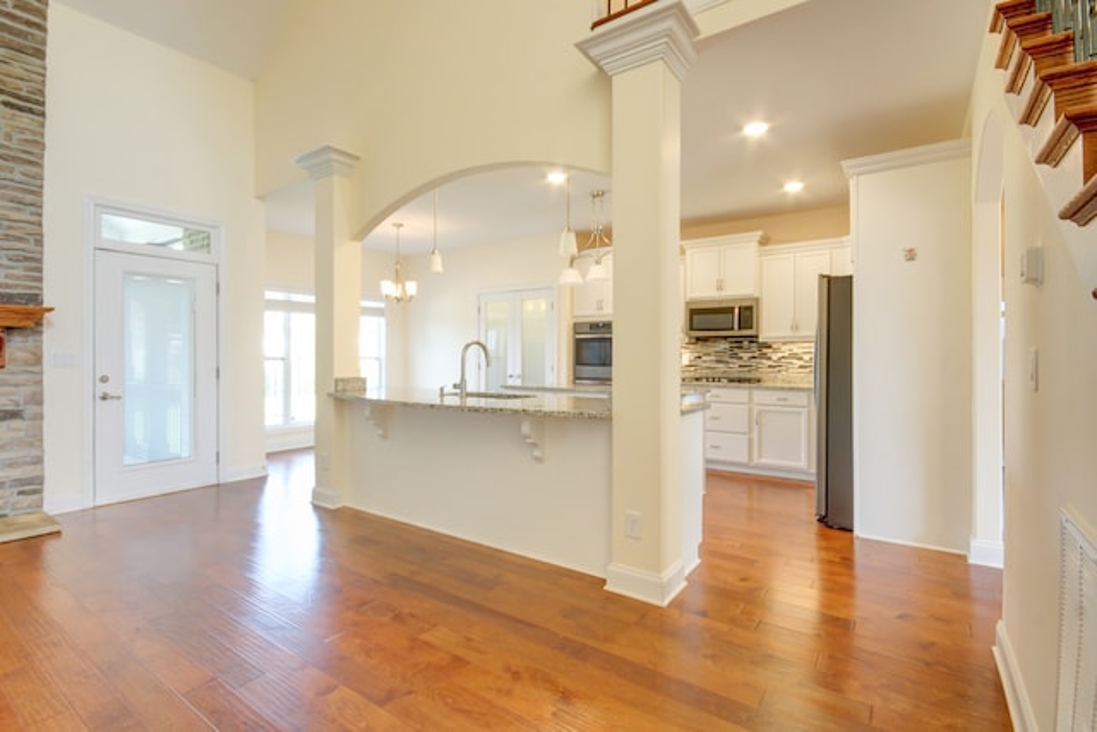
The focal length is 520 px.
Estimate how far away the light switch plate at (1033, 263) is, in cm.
158.6
